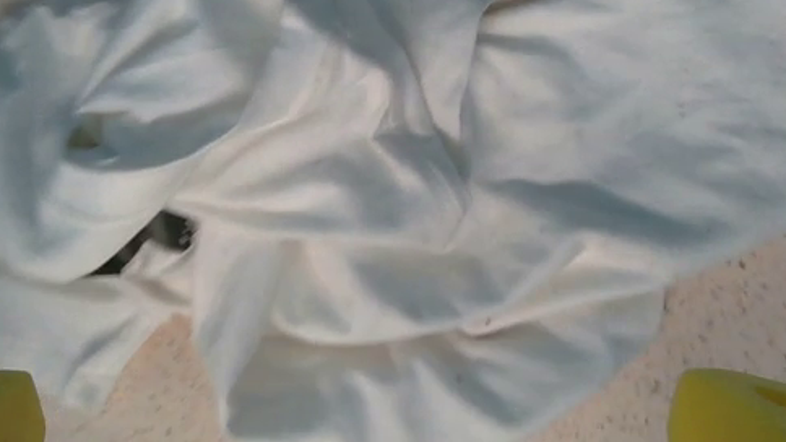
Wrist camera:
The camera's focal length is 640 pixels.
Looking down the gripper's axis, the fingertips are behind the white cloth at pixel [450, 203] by 0.192 meters.
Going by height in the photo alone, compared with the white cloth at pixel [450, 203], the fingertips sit lower.
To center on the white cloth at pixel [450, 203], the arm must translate right.
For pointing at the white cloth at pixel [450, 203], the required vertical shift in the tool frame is down.
